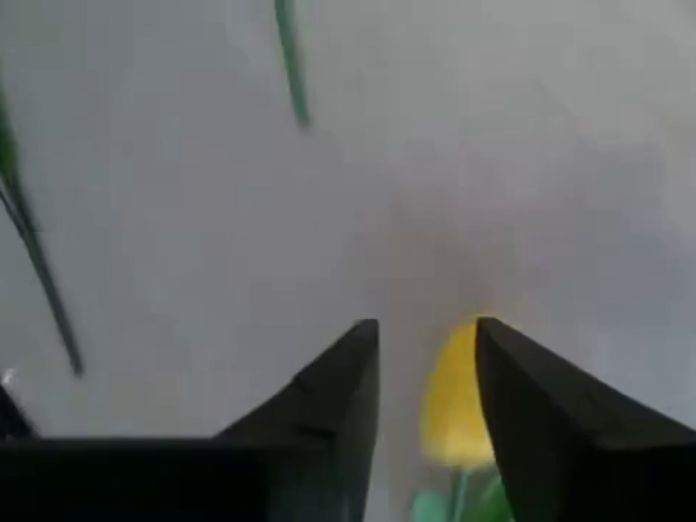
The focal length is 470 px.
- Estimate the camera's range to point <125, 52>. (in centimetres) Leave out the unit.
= 25.0
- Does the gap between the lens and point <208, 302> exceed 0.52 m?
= No.
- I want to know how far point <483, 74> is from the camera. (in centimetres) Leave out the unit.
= 16.7
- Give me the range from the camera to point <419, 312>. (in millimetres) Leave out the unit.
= 194
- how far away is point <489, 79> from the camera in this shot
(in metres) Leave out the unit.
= 0.166
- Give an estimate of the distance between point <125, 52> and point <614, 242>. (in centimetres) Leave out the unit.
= 24.8
